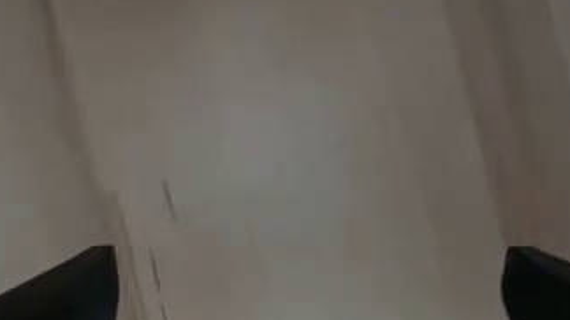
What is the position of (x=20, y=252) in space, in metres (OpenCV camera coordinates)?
(-0.085, 0.030, 0.180)

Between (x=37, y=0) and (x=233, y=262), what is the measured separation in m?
0.103

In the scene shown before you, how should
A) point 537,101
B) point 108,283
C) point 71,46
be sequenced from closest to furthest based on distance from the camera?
point 108,283 → point 537,101 → point 71,46

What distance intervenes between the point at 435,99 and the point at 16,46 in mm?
130

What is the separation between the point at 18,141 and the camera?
0.180 metres

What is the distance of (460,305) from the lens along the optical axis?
6.25 inches

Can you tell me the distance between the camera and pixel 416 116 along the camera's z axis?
160 mm

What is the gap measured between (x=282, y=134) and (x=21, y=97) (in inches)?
3.35

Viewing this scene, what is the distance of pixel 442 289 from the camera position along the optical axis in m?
0.159

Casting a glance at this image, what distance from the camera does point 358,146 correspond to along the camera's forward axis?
6.42 inches

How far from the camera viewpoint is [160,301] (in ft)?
0.567

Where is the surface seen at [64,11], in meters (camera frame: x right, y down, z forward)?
(-0.069, -0.047, 0.177)

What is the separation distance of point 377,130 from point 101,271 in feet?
0.305

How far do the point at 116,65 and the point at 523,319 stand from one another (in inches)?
5.18

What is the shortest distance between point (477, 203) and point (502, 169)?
0.036ft

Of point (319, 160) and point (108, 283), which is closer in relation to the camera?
point (108, 283)

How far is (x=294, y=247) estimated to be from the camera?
0.166 m

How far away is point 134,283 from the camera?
17.4 cm

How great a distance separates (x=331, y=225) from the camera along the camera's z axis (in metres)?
0.164

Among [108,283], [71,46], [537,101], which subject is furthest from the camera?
[71,46]

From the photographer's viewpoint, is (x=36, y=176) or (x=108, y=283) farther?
(x=36, y=176)

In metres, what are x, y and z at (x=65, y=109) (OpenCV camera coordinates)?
(-0.069, -0.016, 0.177)
